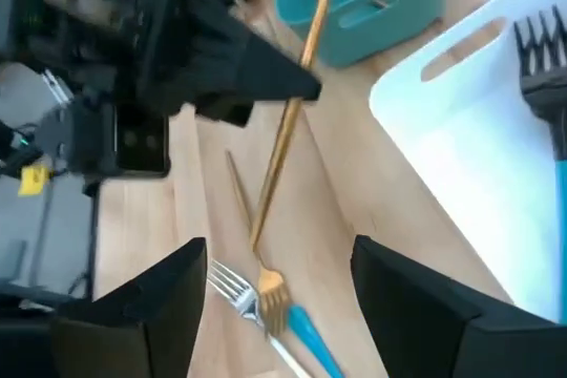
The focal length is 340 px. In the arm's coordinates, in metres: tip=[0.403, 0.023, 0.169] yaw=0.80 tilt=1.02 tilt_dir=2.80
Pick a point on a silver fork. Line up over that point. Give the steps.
Silver fork: pixel (231, 289)
Spot straight below the gripper: (407, 322)
Offset right in the image ≈ -0.147 m
Offset up in the image ≈ 0.042 m
Image right, in the arm's axes = (cos(yaw), sin(yaw)) = (cos(0.80), sin(0.80)) = (0.697, 0.717)
Image up, in the arm's axes = (-sin(yaw), cos(yaw)) = (-0.717, 0.697)
Move = offset right · image right + offset up · image up = -0.147 · (0.697, 0.717) + 0.042 · (-0.717, 0.697) = (-0.133, -0.076) m
New position = tip + move = (0.403, 0.023) + (-0.133, -0.076) = (0.270, -0.053) m
Length of the move = √((-0.133)² + (-0.076)²) = 0.153 m
Lined up already (within 0.02 m)? 0.153 ≥ 0.02, so no
